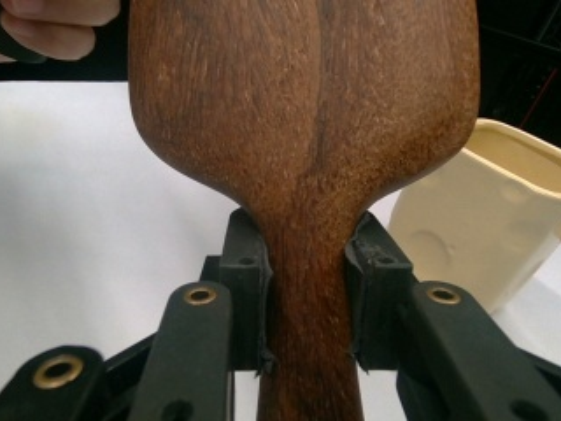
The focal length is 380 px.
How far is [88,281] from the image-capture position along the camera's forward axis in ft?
0.72

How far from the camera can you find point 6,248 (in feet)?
0.74

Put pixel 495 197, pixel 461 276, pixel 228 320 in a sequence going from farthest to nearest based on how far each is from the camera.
pixel 461 276 > pixel 495 197 > pixel 228 320

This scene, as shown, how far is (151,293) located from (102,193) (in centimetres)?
10.7

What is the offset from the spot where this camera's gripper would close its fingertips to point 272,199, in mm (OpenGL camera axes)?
(-6, 9, 29)

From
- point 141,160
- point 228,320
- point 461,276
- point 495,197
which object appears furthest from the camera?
point 141,160

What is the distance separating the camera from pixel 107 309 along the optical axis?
20.8 centimetres

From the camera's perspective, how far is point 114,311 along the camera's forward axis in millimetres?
208

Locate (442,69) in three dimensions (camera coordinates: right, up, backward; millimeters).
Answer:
(35, 31, -84)

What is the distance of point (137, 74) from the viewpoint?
0.276 feet

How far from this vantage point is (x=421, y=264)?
243 millimetres

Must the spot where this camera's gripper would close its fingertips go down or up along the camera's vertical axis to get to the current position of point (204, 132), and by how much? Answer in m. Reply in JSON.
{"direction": "up", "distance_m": 0.023}

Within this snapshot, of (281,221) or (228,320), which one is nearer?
(228,320)

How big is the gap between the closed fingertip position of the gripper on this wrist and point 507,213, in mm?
137

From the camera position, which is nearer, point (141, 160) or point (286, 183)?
point (286, 183)

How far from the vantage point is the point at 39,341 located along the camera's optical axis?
0.19 meters

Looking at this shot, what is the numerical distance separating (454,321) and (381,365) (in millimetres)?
22

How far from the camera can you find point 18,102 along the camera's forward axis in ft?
1.21

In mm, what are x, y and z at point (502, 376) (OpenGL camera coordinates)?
(29, -22, -51)

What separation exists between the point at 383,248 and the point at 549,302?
0.29 meters

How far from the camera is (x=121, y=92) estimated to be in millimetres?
436

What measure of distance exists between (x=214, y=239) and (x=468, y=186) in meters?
0.17

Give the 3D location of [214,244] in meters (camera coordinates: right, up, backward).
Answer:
(-0.047, -0.024, -0.268)

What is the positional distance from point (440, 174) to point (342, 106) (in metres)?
0.16

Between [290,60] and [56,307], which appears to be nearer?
[290,60]

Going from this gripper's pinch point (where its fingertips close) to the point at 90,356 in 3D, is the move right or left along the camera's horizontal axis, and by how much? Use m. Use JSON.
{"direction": "left", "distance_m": 0.034}

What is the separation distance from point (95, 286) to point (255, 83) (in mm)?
186
